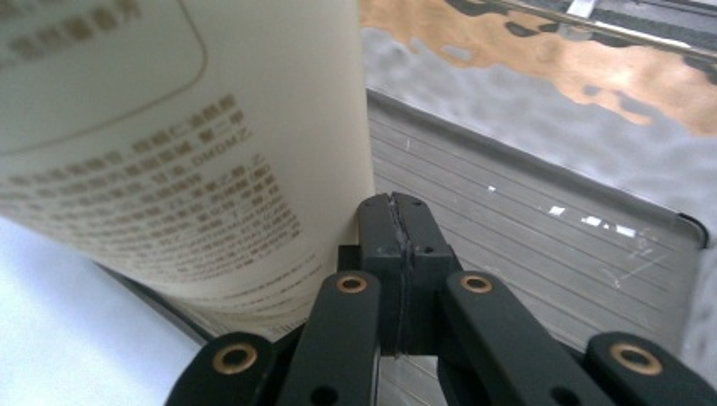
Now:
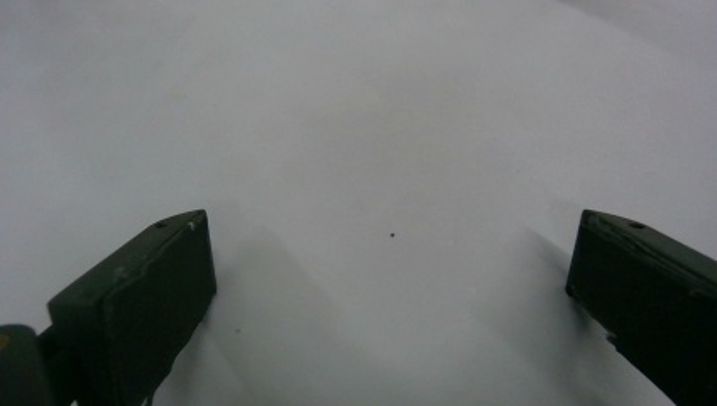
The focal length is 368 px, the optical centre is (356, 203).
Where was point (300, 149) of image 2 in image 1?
out of view
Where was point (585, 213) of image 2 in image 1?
on the gripper
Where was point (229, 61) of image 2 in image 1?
out of view
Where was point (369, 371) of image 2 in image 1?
out of view
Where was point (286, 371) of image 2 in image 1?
out of view
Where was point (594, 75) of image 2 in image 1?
out of view
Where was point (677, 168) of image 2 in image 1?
out of view
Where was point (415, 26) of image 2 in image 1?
out of view
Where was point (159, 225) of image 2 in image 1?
on the gripper
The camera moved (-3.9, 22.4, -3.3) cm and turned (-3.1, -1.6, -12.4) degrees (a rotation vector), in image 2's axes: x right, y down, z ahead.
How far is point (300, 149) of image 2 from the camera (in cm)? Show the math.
Match in image 1: out of view, so can't triangulate
Estimated depth ≈ 11.5 cm
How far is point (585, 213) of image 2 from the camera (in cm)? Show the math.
Match in image 1: it moves with the camera, so can't triangulate
Estimated depth ≈ 8.0 cm
